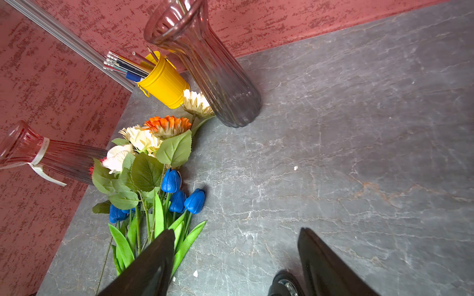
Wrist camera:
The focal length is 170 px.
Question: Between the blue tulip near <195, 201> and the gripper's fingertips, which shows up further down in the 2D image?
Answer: The gripper's fingertips

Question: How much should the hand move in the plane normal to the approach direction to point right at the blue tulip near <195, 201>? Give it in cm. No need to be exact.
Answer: 7 cm to the left / 14 cm down

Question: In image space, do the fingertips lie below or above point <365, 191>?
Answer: Below

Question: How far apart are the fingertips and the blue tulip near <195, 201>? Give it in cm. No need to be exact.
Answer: Around 23 cm

